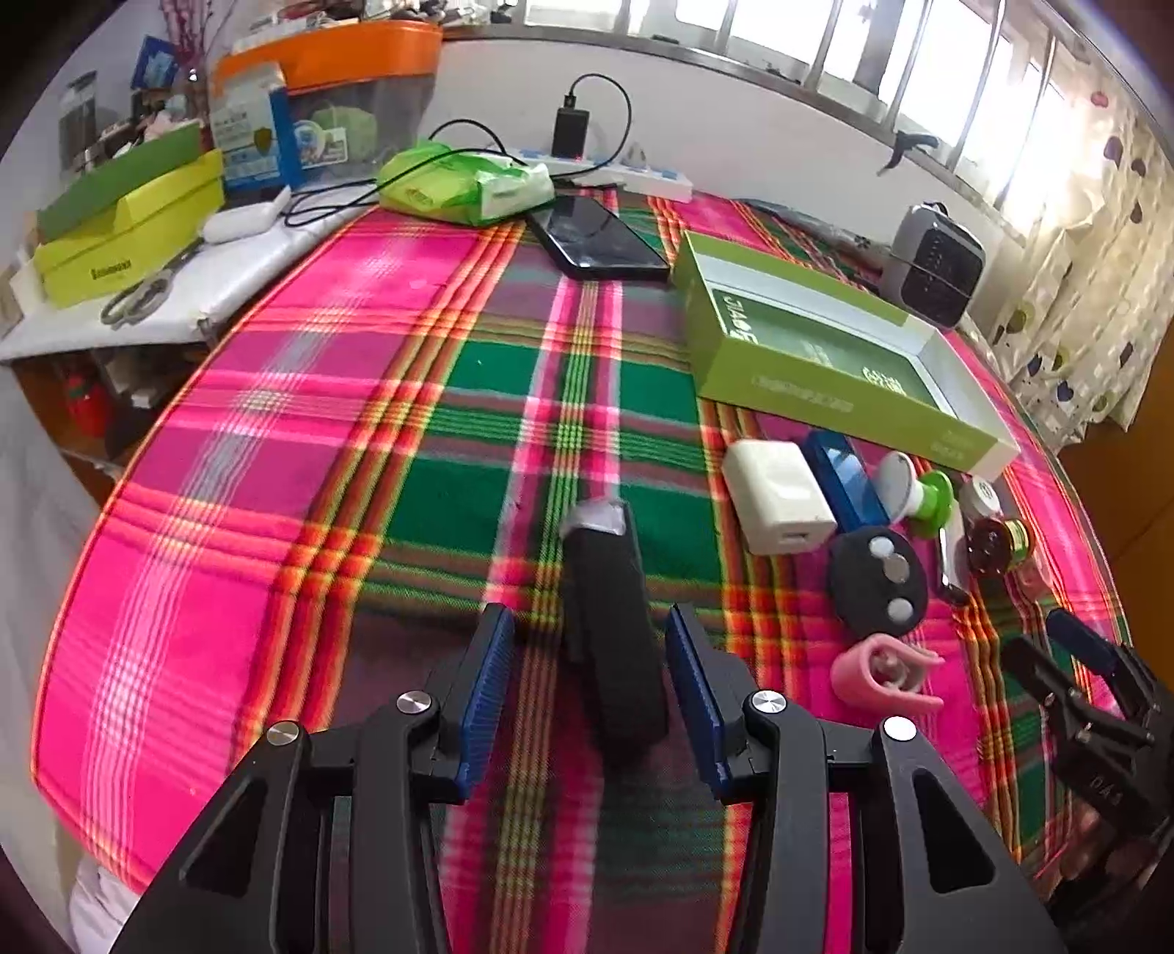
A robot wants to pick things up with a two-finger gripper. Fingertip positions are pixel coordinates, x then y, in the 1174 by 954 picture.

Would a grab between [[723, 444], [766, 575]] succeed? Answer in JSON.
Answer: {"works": true}

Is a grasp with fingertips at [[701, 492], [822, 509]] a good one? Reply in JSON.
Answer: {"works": true}

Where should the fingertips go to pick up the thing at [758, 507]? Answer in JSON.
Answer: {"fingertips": [[723, 432], [820, 591]]}

